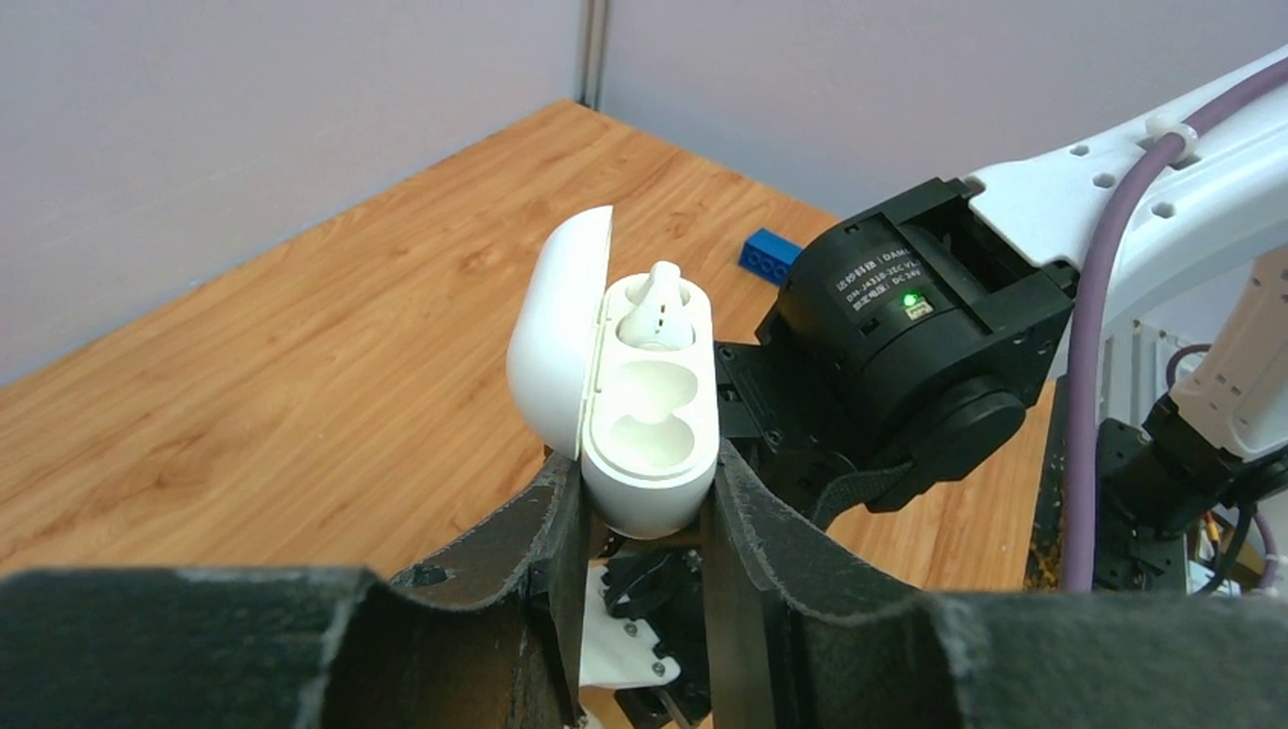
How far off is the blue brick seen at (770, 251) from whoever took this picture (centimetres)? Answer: I'd estimate 69 cm.
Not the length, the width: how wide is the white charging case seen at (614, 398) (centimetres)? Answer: That'd be about 5 cm.
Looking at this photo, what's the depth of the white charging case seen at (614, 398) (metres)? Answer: That's 0.12 m.
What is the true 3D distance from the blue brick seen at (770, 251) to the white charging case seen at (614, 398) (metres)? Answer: They're about 0.60 m apart.
